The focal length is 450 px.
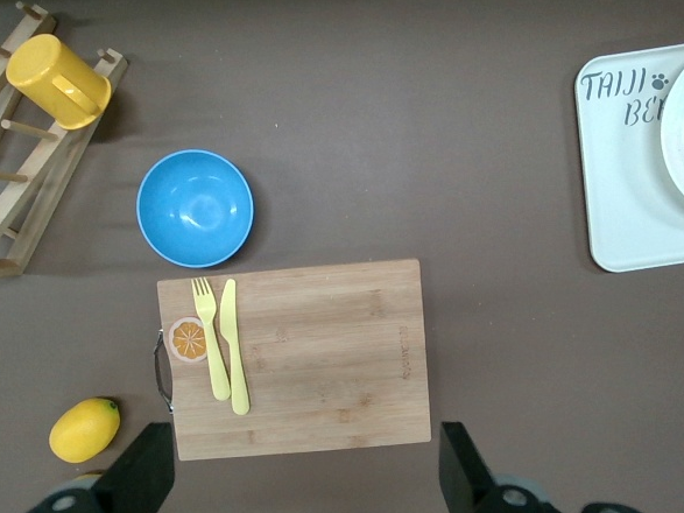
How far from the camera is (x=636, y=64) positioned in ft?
1.839

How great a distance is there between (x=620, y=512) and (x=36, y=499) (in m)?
0.729

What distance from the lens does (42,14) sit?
525 mm

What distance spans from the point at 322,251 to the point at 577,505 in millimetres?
479

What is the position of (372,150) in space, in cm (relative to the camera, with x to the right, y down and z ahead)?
(3.7, -13.1, 56.4)

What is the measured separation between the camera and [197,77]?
0.555 m

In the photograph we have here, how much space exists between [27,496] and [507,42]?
85.3 centimetres

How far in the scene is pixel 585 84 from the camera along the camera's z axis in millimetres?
561

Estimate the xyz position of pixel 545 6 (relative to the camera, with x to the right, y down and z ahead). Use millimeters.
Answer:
(249, -306, 555)

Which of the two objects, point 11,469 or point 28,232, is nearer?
point 28,232

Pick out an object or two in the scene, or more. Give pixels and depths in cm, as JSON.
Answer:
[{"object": "tray", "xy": [635, 198], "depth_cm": 57.1}]

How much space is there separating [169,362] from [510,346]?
17.37 inches

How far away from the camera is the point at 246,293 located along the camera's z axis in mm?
561

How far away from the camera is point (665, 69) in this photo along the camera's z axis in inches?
22.10

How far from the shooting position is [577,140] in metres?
0.566

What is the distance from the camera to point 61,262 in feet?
1.864
